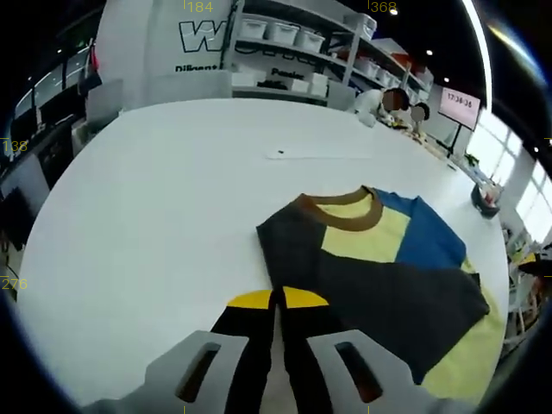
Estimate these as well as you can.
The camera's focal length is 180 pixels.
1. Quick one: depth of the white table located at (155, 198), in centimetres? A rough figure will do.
18 centimeters.
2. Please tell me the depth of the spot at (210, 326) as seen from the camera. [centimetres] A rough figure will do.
10 centimeters.
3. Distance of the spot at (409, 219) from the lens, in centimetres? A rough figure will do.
23 centimeters.
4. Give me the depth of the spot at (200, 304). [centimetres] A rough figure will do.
11 centimeters.
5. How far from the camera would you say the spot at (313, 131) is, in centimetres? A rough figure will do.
46 centimeters.
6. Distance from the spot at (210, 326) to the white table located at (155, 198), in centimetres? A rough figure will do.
16 centimeters.
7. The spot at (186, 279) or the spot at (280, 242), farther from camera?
The spot at (280, 242).
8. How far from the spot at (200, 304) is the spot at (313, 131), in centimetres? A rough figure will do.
47 centimeters.
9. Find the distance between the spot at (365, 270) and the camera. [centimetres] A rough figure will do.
15 centimeters.
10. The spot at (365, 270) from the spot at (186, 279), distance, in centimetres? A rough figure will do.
16 centimeters.
